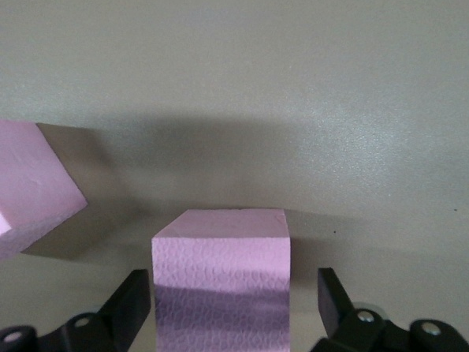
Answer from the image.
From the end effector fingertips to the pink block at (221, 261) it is 3 cm.
